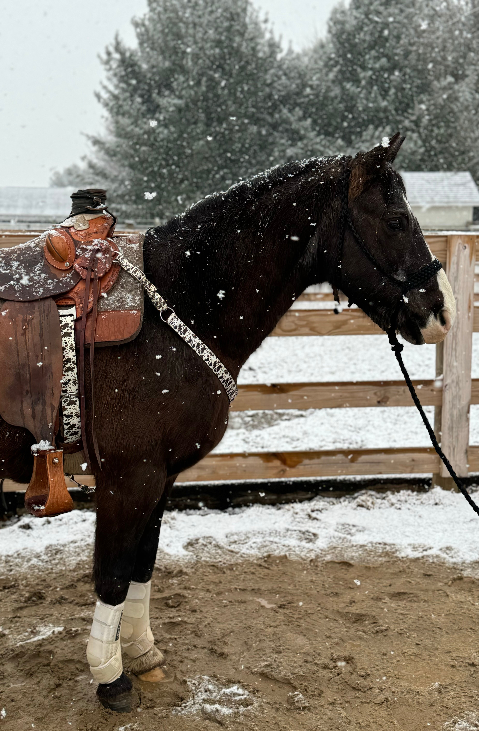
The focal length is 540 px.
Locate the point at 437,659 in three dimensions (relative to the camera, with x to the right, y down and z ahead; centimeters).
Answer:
(88, 131, 240)

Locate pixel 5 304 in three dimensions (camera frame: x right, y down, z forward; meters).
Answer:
(-0.81, -0.21, 1.88)

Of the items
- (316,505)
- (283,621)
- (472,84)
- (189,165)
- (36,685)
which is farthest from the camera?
(472,84)

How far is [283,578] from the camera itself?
311 cm

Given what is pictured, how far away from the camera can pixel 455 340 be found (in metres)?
3.99

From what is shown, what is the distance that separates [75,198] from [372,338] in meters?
9.79

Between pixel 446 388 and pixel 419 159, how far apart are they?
28.3m

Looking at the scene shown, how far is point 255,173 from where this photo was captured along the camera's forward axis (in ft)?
91.7

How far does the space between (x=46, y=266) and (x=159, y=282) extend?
0.40m

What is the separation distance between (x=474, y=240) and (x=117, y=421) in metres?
3.12

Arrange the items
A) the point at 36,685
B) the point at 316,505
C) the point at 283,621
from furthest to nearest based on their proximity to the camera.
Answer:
the point at 316,505, the point at 283,621, the point at 36,685

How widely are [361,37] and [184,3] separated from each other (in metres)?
9.47

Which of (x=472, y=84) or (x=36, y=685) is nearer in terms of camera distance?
(x=36, y=685)

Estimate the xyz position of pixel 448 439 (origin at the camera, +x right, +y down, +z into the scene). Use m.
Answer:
(1.57, 0.56, 4.05)

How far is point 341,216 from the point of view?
1.94m

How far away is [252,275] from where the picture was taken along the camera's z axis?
2.02 meters

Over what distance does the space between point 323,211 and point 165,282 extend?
638 mm

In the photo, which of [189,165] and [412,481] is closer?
[412,481]

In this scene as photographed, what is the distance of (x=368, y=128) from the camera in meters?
26.7

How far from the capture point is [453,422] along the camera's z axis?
4.04 metres

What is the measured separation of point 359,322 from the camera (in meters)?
4.10

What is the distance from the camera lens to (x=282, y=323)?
3.98 metres

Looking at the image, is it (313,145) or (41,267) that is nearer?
(41,267)
